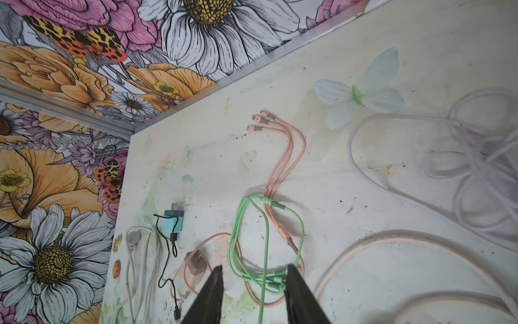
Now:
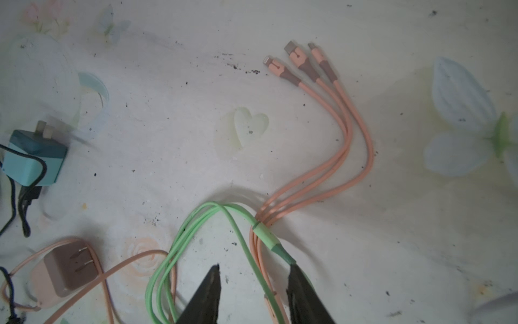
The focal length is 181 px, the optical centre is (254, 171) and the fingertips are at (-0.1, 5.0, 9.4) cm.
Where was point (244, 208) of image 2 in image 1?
[257, 195]
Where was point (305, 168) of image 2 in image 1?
[277, 162]
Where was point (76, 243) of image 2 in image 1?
[195, 251]
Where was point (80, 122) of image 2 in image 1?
[186, 197]
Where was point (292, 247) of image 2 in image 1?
[285, 202]
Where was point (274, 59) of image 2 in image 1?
[249, 125]
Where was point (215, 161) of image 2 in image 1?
[240, 181]
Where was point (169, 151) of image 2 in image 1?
[221, 188]
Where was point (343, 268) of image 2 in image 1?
[313, 200]
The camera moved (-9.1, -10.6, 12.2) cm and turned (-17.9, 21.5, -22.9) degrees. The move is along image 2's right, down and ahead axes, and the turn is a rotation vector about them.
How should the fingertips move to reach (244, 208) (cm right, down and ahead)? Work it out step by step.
In image 1: (257, 195)
Lens distortion: small
With the camera's turn undone = (257, 195) rotated by (17.9, -21.5, 22.9) degrees = (188, 123)
Disparity in y = 123 - 208 = -85 px
Pixels from centre = 123 - 171 = -48 px
Depth = (focal length * move down - pixels from centre * move ahead) / disparity = (181 * (-10.6) - (-48) * 12.2) / (-85) = (-1918.6 - (-585.6)) / (-85) = -1333 / (-85) = 15.7 cm
Right of the camera: about -0.8 cm
Down from the camera: about 3.0 cm
Offset = (right, down, depth) - fingertips = (-0.8, 3.0, 15.7) - (-0.1, 5.0, 9.4) = (-0.7, -2.0, 6.3) cm
Would closing now pinch that exact spot? no
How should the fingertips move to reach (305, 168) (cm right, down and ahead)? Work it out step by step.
In image 1: (277, 162)
Lens distortion: small
With the camera's turn undone = (277, 162) rotated by (17.9, -21.5, 22.9) degrees = (223, 99)
Disparity in x = 223 - 305 = -82 px
Pixels from centre = 223 - 254 = -31 px
Depth = (focal length * move right - pixels from centre * move ahead) / disparity = (181 * (-9.1) - (-31) * 12.2) / (-82) = (-1647.1 - (-378.2)) / (-82) = -1268.9 / (-82) = 15.5 cm
Right of the camera = (x - centre x) * depth / focal length = (305 - 254) * 15.5 / 181 = 4.4 cm
Down from the camera = (y - centre y) * depth / focal length = (168 - 171) * 15.5 / 181 = -0.3 cm
Offset = (right, down, depth) - fingertips = (4.4, -0.3, 15.5) - (-0.1, 5.0, 9.4) = (4.5, -5.3, 6.1) cm
Would closing now pinch that exact spot? no
